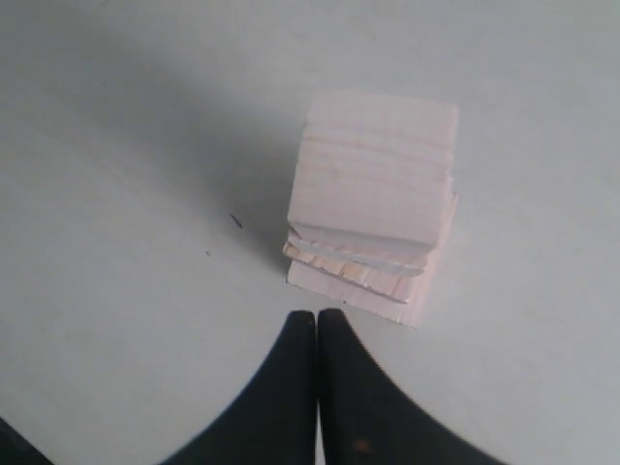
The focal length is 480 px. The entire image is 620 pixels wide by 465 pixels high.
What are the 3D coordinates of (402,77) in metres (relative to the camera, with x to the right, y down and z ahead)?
(0.073, -0.106, 0.374)

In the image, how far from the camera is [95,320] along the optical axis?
368 mm

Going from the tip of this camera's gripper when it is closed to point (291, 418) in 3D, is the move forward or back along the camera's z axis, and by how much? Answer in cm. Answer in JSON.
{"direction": "back", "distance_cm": 4.8}

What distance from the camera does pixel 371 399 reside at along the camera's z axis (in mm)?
77

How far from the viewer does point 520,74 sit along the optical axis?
36.3 cm

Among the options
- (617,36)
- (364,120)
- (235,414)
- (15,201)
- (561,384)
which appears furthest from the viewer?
(15,201)

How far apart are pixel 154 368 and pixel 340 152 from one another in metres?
0.289

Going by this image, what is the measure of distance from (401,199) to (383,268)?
72 mm

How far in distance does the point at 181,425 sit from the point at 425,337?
18.5 centimetres

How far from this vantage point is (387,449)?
63 millimetres

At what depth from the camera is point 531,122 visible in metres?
0.355

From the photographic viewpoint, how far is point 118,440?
0.349m

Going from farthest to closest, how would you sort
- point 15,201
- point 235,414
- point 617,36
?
point 15,201 > point 617,36 > point 235,414

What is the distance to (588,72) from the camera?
0.357m

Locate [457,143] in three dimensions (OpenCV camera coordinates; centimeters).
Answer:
(11.2, -5.2, 35.9)

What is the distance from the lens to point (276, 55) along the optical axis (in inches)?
15.39

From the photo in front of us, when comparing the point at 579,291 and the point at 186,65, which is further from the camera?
the point at 186,65

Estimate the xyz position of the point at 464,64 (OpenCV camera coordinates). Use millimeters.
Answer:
(120, -115, 370)

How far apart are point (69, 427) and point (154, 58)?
0.296 metres

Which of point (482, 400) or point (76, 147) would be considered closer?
point (482, 400)

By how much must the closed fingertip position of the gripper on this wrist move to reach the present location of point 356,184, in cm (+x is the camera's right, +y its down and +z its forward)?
(1.1, -4.1, 0.6)

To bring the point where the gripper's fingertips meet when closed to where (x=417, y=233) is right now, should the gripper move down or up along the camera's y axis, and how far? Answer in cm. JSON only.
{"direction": "up", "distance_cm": 2.8}

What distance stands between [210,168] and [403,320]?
0.198 meters

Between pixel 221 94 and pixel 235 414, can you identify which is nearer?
pixel 235 414

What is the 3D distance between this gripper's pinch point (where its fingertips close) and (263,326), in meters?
0.238

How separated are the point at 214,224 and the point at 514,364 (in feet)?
0.774

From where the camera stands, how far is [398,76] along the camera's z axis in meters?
0.375
